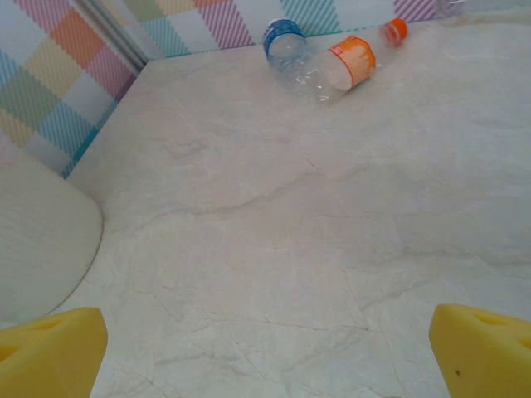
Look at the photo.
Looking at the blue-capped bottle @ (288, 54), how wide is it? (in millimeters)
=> 63
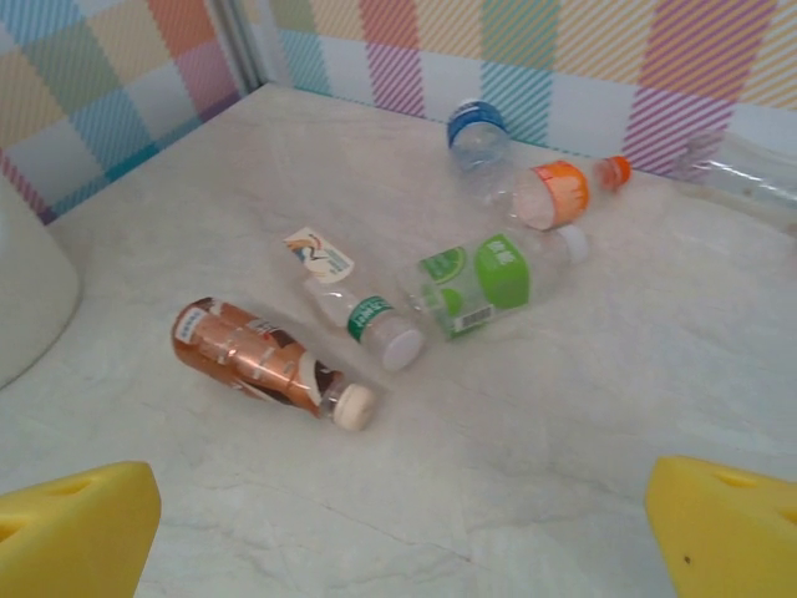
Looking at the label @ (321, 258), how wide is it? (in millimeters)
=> 30
